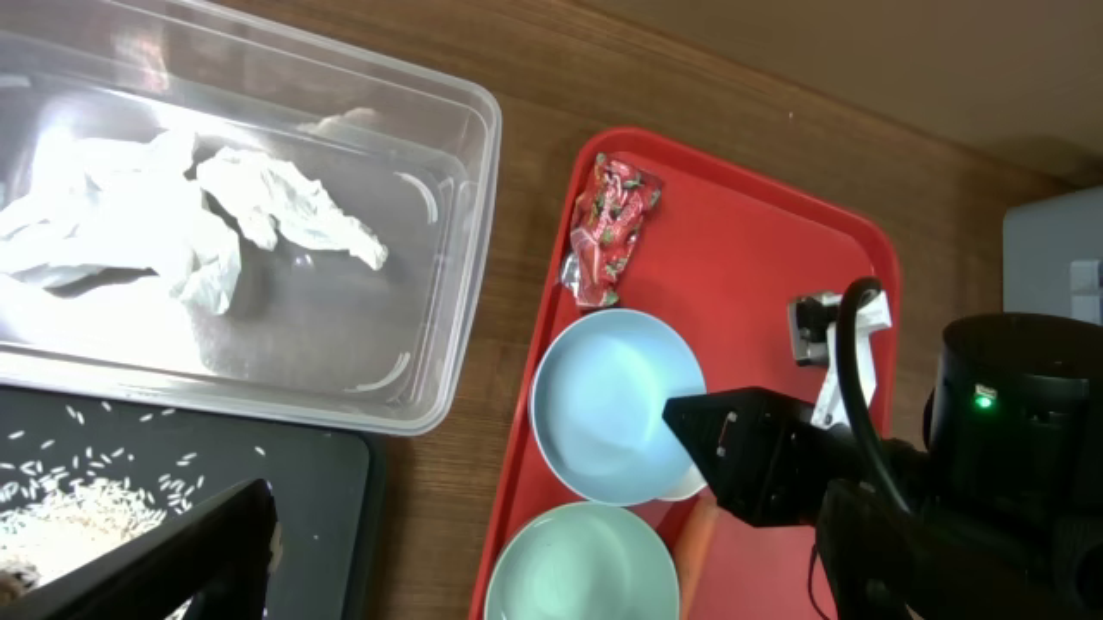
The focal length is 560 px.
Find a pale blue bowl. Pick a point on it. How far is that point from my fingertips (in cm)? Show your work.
Where the fingertips would meet: pixel (546, 508), depth ~ 9.5 cm
Pale blue bowl: pixel (617, 364), depth ~ 39.7 cm
Ahead = object depth - fingertip depth = 39.7 - 9.5 = 30.2 cm
Right of the fingertips ~ 4.7 cm
Down from the fingertips ~ 0.4 cm
Distance = sqrt(ahead**2 + right**2 + down**2) = sqrt(30.2**2 + 4.7**2 + 0.4**2) = 30.6 cm
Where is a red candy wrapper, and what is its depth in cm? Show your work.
Location: (617, 198)
Edge pixels: (572, 222), (633, 247)
Apparent span = sqrt((633 - 572)**2 + (247 - 222)**2) = 66 px
Real span ~ 4.9 cm
Distance = focal length * real span / apparent span = 560 * 4.9 / 66 = 41.6 cm
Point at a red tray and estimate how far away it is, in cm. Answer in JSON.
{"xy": [748, 243], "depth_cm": 45.1}
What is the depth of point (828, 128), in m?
0.497
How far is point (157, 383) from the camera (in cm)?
31.2
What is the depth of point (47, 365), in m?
0.283
